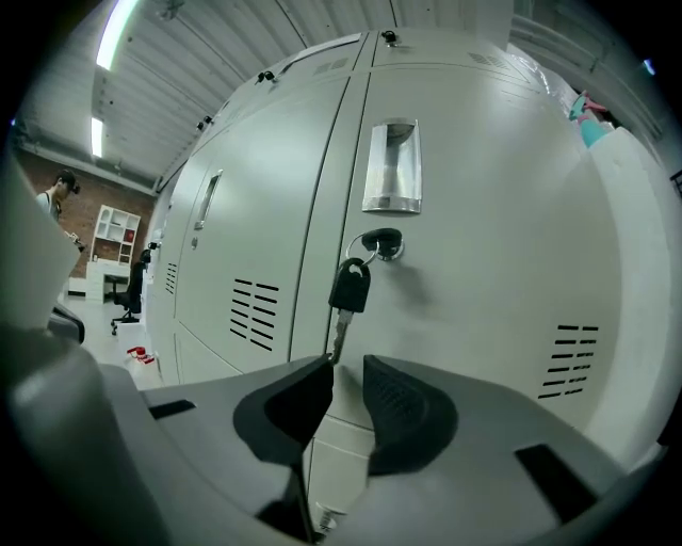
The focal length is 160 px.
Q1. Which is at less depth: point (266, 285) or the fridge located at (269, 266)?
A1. I can't see the fridge here.

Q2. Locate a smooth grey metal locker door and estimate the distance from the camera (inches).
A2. (490, 246), 4 inches

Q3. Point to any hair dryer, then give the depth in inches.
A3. I'd need a view that shows the hair dryer, and this one doesn't.

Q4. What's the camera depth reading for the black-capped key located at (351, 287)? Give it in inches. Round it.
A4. 4 inches.

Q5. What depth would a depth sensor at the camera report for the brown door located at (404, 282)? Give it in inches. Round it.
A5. I can't see the brown door here.

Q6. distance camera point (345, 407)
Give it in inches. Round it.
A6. 5 inches.

